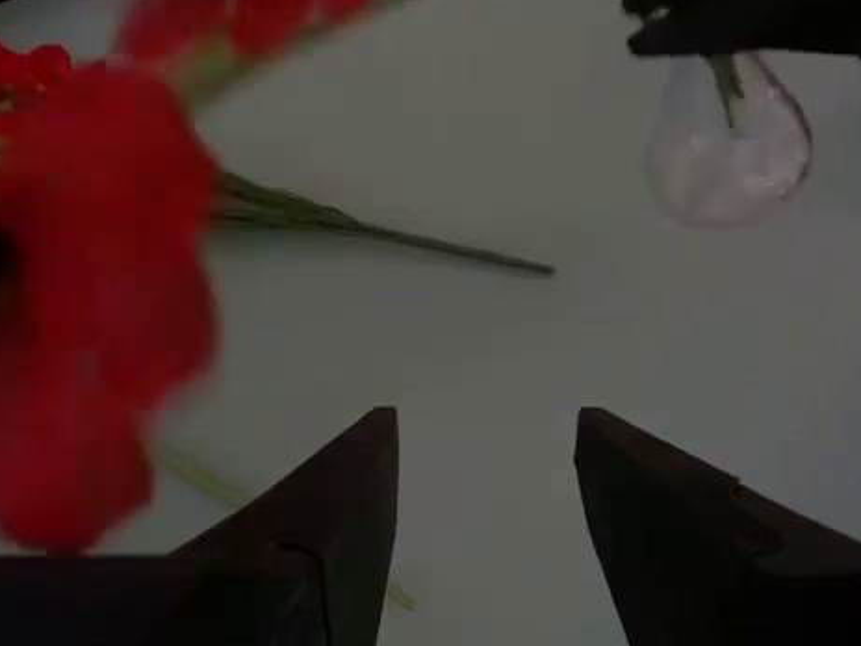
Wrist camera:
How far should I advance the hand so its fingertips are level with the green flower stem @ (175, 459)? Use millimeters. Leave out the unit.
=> 115
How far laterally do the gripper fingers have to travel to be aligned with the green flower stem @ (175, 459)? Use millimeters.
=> 117 left
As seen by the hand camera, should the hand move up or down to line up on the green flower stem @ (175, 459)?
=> down
